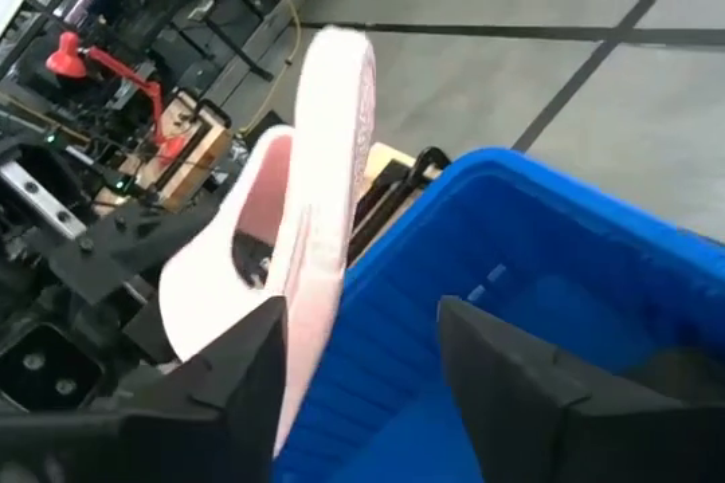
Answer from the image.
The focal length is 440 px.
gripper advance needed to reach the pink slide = 1.7 inches
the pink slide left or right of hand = left
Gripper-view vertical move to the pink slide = up
